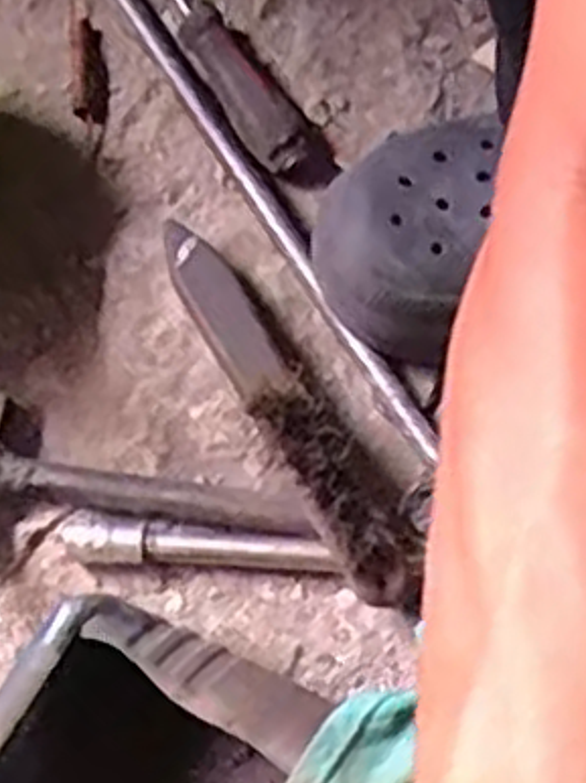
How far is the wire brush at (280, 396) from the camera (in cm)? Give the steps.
Edge pixels: (174, 222), (412, 618)
Actual span parallel to the image plane ≈ 23.1 cm
Span in the image = √((412 − 174)² + (618 − 222)²) = 462 px
Focal length ≈ 1260 px
Distance = focal length × actual span ÷ span in the image = 1260 × 23.1 ÷ 462 = 63.0 cm
